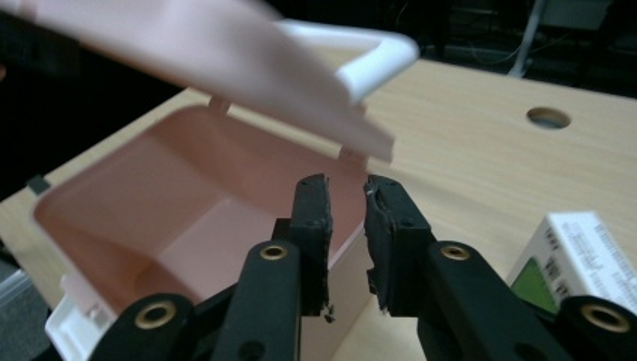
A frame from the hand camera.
Identify the one closer to the camera: the box at (x=149, y=196) or point (x=439, y=78).
the box at (x=149, y=196)
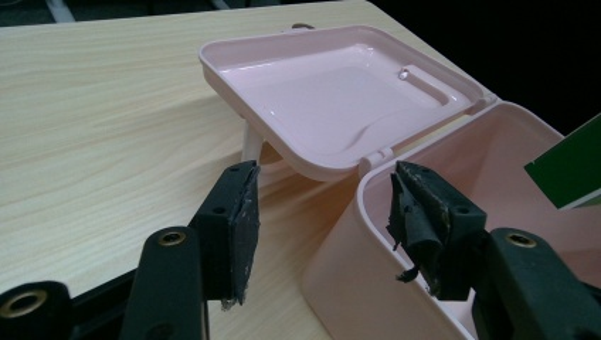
Identify the one closer to the camera: point (x=316, y=268) or the lid at (x=333, y=91).
point (x=316, y=268)
